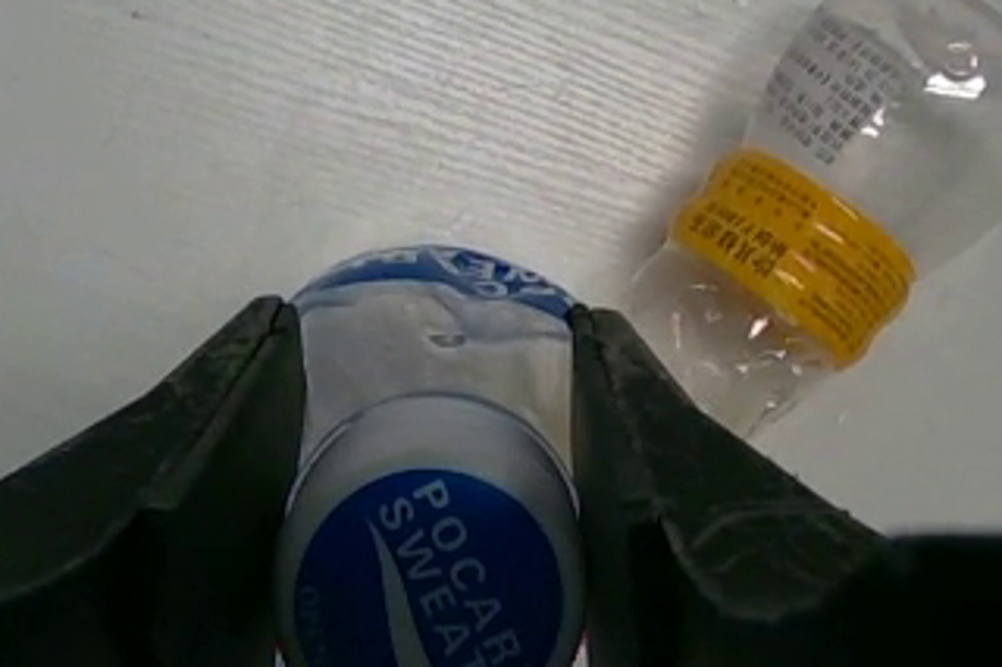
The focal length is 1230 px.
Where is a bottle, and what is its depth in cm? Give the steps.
Pixel: (915, 114)
Edges: (756, 114), (915, 273)
Size in the image = √((915 − 756)² + (273 − 114)²) = 225 px
True size ≈ 5.2 cm
Depth = focal length × true size ÷ size in the image = 1230 × 5.2 ÷ 225 = 28.4 cm
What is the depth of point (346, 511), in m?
0.11
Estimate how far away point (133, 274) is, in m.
0.31
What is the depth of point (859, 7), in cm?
28.2
